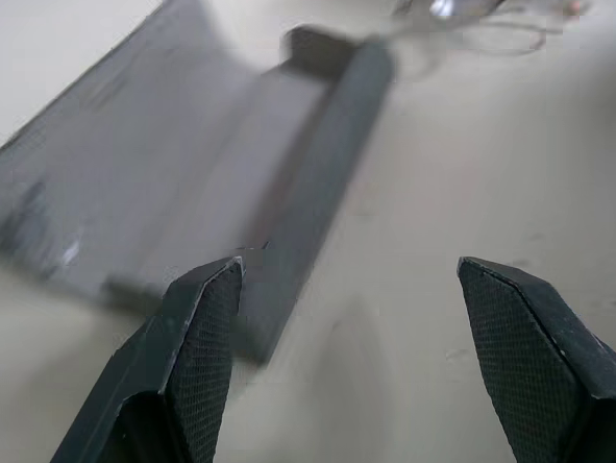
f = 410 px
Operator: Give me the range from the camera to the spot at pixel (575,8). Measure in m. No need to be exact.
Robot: I'd estimate 0.25 metres.
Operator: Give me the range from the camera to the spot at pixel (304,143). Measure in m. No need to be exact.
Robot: I'd estimate 0.19 metres.
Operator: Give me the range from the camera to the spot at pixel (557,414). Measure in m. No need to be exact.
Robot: I'd estimate 0.06 metres.
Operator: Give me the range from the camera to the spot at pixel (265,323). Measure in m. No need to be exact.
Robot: I'd estimate 0.13 metres.
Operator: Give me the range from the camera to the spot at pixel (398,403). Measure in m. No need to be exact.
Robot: I'd estimate 0.12 metres.
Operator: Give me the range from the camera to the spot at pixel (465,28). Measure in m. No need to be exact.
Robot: I'd estimate 0.24 metres.
